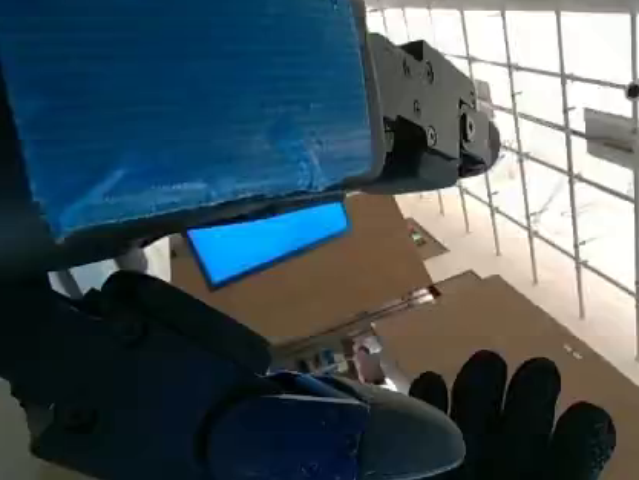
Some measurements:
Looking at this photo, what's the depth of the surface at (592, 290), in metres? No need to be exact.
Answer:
3.51 metres
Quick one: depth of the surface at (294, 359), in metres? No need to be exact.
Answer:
3.53 metres
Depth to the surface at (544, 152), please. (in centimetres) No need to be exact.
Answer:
376 centimetres
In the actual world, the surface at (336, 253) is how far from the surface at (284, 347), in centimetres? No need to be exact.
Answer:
64 centimetres
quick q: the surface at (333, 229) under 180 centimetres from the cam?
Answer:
yes
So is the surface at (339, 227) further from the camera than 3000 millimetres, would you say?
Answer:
no
